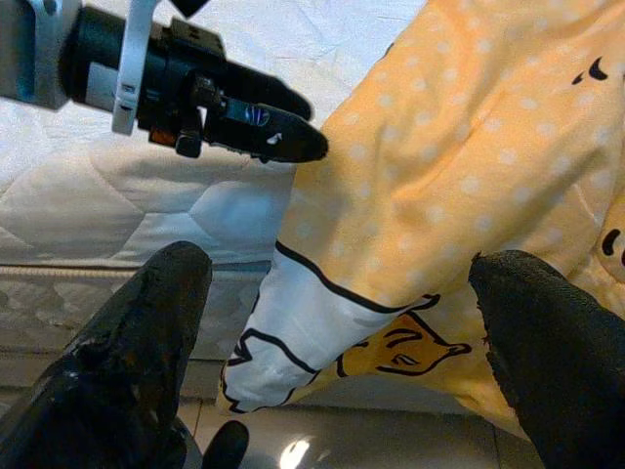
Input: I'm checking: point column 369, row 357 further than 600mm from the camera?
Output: no
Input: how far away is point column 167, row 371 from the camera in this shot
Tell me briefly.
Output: About 73mm from the camera.
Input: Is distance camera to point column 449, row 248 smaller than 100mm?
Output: no
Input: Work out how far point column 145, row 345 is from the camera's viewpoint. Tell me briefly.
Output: Looks like 67mm.
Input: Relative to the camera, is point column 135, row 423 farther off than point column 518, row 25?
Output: no
